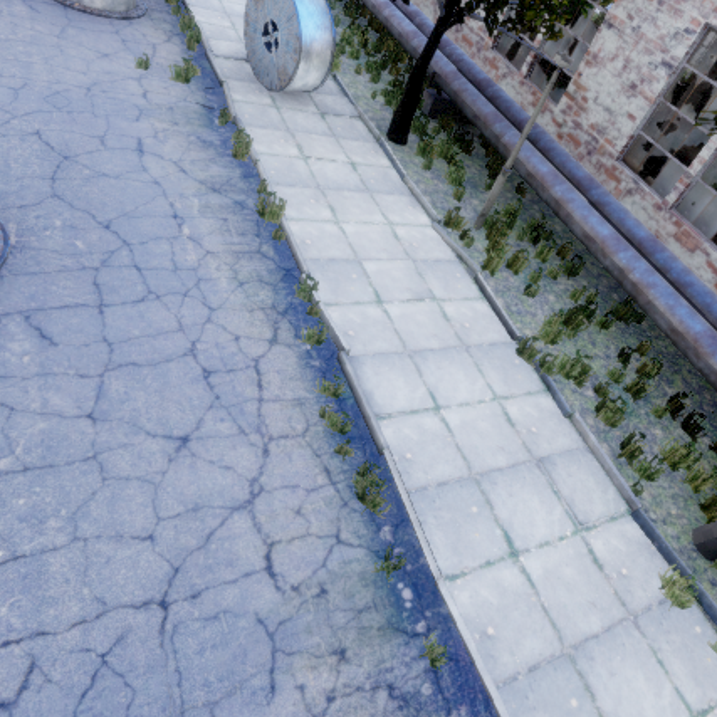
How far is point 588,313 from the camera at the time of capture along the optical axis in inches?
366

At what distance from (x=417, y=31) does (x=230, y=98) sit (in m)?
6.40

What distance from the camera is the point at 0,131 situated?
324 inches

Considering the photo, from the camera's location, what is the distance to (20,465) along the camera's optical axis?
201 inches

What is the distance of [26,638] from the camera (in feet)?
14.0

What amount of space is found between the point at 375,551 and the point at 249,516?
1288 mm

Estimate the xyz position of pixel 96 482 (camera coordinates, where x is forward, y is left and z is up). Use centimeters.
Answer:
(517, 237, -113)

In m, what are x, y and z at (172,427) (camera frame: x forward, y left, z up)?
(5.75, 1.89, -0.70)

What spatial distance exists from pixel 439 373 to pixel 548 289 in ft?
12.1

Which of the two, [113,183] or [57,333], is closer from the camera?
[57,333]

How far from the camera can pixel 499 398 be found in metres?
7.40

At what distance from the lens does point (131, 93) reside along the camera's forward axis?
33.1 feet

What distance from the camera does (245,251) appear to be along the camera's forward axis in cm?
800

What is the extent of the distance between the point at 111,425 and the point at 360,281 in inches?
162

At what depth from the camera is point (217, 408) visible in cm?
605

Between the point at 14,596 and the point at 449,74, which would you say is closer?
the point at 14,596

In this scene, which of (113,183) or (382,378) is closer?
(382,378)

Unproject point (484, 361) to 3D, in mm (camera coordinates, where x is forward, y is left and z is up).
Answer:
(7841, -1895, -38)

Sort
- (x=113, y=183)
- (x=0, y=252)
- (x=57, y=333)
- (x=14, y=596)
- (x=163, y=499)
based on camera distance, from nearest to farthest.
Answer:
(x=14, y=596) → (x=163, y=499) → (x=57, y=333) → (x=0, y=252) → (x=113, y=183)

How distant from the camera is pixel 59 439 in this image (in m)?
5.36

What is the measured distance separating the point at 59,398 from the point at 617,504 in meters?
6.53

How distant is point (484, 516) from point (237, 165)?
7127mm

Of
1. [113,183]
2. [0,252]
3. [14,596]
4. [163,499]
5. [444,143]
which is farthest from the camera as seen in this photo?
[444,143]
